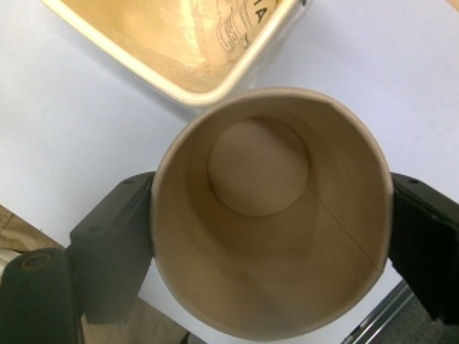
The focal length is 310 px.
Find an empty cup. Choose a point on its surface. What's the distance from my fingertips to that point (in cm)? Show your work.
Where the fingertips would meet: at (262, 189), depth ≈ 11.2 cm
Empty cup: at (271, 215), depth ≈ 17.4 cm
Ahead = object depth - fingertip depth = 17.4 - 11.2 = 6.2 cm
Right of the fingertips ≈ 1.0 cm
Down from the fingertips ≈ 1.8 cm
Total distance = sqrt(ahead^2 + right^2 + down^2) = sqrt(6.2^2 + 1.0^2 + 1.8^2) = 6.5 cm
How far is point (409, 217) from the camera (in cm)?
8.2
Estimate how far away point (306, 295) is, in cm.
10.6
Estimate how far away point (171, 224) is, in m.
0.10
